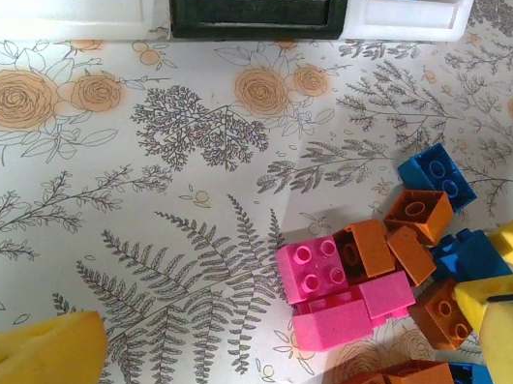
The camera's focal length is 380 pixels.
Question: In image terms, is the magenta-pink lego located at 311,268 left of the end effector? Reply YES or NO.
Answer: NO

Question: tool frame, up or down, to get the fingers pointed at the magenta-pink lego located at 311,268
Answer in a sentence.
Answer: To aim directly at the magenta-pink lego located at 311,268, the end effector must shift, in its own frame, down.

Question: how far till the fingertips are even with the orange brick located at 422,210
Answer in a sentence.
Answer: I'd say 14.1 cm.

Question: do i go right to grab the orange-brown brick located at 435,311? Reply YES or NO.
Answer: YES

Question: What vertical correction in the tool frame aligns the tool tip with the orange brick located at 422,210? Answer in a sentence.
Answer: In the gripper frame, the vertical correction needed to align with the orange brick located at 422,210 is 4.5 cm down.

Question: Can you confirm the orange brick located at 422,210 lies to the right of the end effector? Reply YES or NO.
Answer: YES

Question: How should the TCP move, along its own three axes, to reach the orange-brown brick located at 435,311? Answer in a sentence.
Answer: Move 8.9 cm to the right, 9.4 cm down and 10.3 cm forward.

